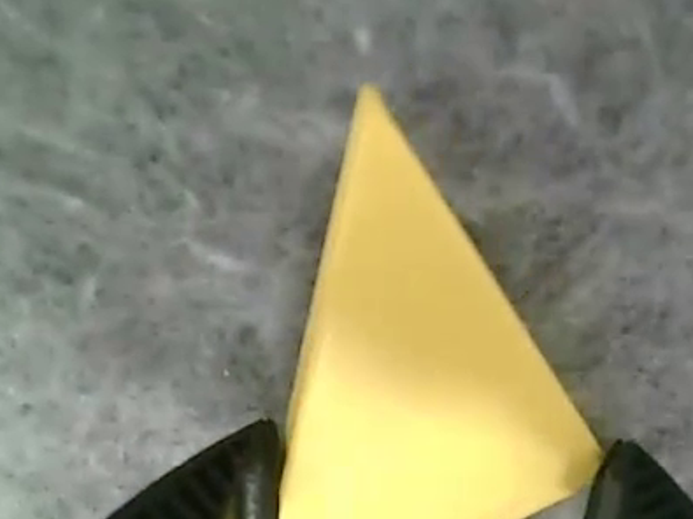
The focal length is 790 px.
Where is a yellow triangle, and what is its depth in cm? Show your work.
Pixel: (435, 430)
Edges: (299, 367), (589, 429)
Span in the image = √((589 - 299)² + (429 - 367)²) = 297 px
Physical span ≈ 4.3 cm
Distance from the camera = focal length × physical span / span in the image = 790 × 4.3 / 297 = 11.4 cm
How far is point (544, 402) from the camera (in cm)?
11.3
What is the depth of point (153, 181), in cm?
10.6
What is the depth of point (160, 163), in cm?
10.4
